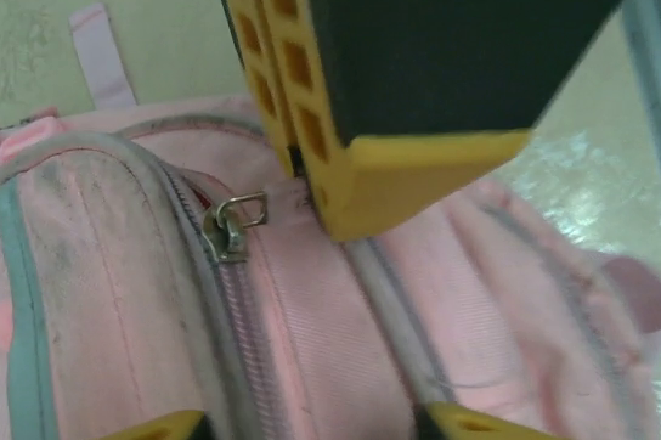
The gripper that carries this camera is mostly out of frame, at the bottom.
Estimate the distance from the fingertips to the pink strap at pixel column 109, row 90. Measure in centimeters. 27.8
